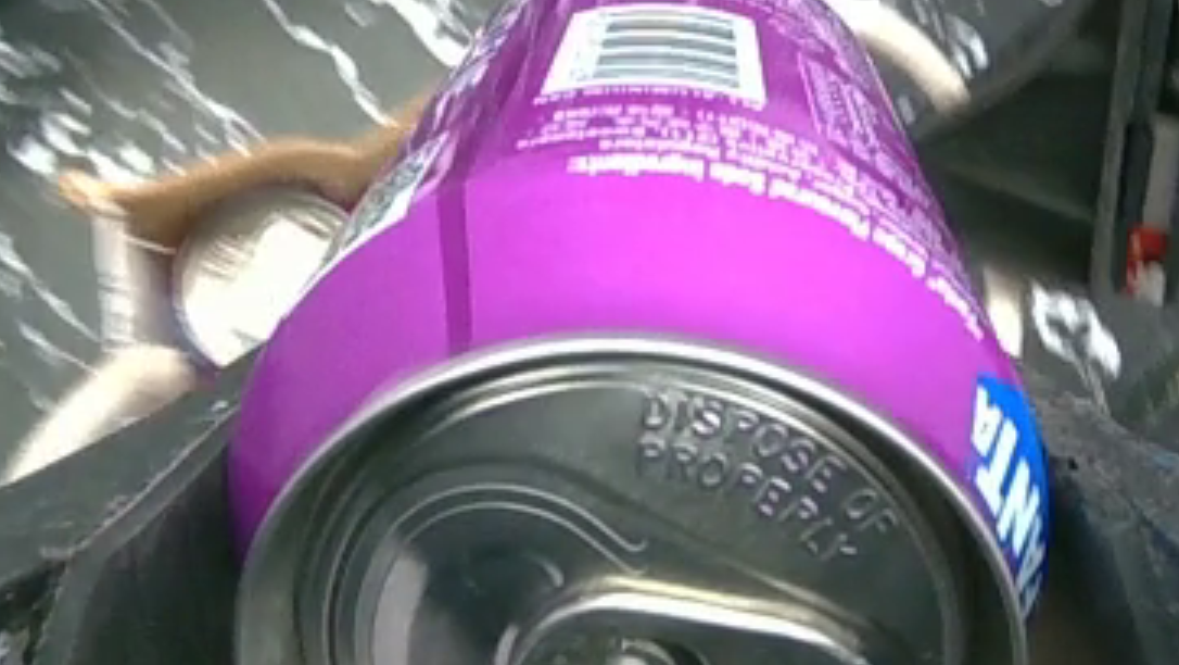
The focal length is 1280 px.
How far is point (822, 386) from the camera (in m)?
0.081
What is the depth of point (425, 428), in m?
0.083
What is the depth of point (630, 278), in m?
0.086
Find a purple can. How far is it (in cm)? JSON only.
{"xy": [636, 461], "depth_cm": 8.3}
